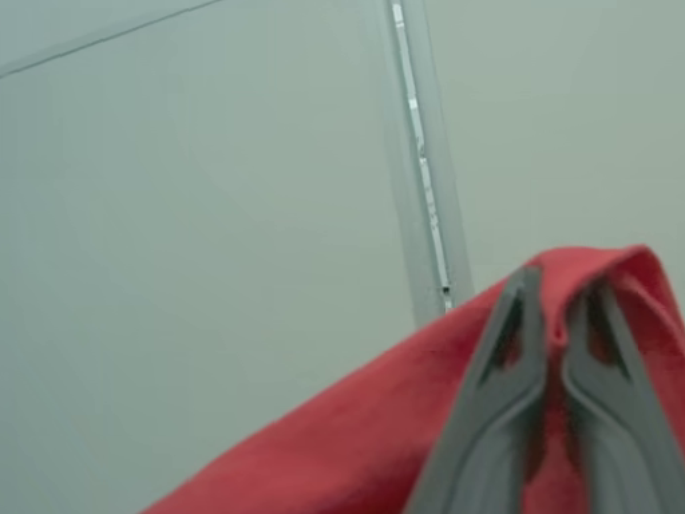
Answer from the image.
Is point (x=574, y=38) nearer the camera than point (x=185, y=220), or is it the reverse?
point (x=574, y=38)
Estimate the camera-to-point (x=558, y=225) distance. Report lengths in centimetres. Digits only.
72.1
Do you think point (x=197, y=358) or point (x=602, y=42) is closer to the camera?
point (x=602, y=42)
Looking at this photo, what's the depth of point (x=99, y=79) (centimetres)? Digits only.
104.4
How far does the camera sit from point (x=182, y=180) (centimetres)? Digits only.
97.1
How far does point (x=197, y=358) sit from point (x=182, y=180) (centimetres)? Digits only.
23.7
